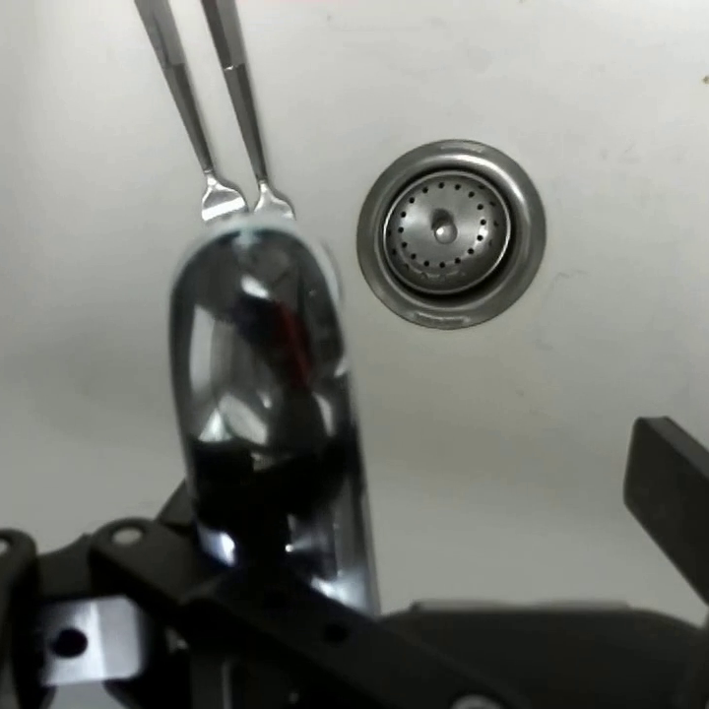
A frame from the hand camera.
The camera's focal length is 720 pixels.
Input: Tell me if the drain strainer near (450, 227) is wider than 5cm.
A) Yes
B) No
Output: A
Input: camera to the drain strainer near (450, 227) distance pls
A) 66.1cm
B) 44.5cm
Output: B
